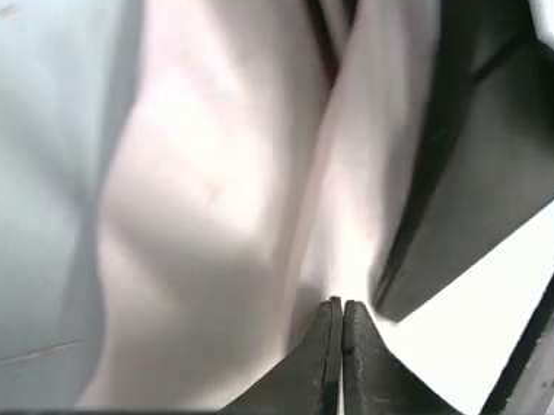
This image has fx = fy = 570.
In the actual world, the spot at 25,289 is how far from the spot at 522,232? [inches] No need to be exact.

10 inches

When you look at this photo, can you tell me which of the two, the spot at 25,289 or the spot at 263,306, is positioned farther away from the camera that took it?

The spot at 263,306

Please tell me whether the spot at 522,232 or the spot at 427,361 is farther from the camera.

The spot at 522,232

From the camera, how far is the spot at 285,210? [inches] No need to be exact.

6 inches

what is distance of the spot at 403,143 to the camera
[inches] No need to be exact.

6 inches

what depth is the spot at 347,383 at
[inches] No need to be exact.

4 inches

